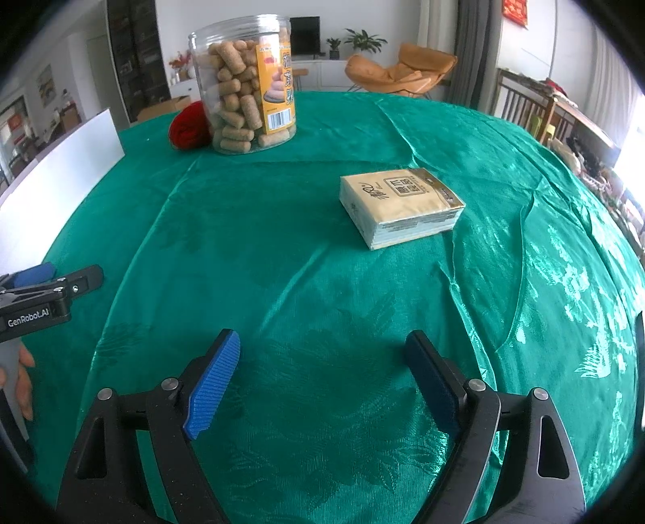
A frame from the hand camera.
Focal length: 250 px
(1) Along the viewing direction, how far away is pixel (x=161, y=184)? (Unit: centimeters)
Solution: The depth is 20.6 centimeters.
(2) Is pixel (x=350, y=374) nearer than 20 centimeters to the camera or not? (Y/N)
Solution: Y
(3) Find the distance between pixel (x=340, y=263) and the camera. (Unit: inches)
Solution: 5.5 inches, roughly.
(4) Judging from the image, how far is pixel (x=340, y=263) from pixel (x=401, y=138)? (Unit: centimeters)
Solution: Looks like 20.2 centimeters.
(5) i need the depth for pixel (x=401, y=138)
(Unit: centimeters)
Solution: That's 24.9 centimeters.
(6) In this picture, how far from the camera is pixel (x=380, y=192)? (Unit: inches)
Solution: It's about 5.6 inches away.
